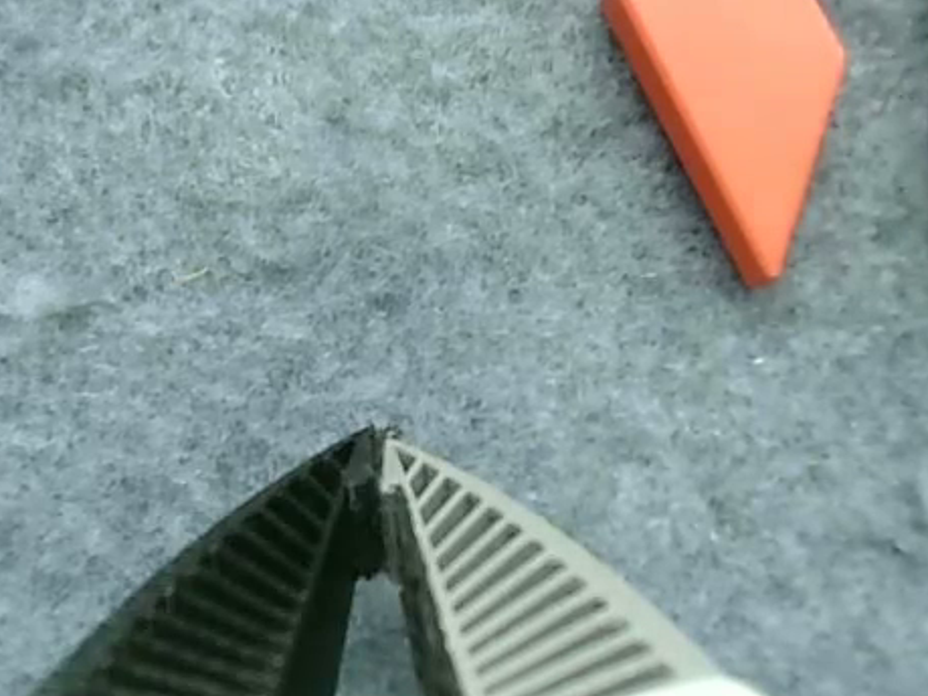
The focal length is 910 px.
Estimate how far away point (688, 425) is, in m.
0.13
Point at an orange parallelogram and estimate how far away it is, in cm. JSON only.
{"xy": [724, 49], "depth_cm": 12.7}
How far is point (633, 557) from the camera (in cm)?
12.9
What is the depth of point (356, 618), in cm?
13.3
